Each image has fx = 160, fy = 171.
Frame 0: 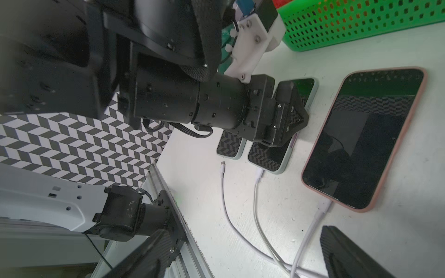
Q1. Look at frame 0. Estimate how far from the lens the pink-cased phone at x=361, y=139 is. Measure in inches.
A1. Close to 6.6 in.

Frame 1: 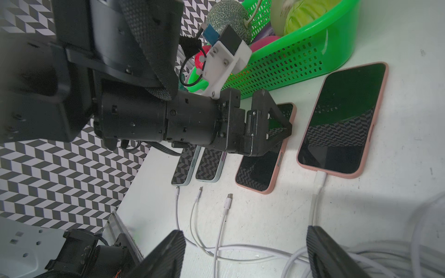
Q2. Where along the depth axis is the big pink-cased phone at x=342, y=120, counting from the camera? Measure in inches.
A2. The camera is 7.5 in from the big pink-cased phone at x=342, y=120.

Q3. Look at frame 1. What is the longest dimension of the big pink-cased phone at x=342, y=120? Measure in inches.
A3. Looks like 5.8 in.

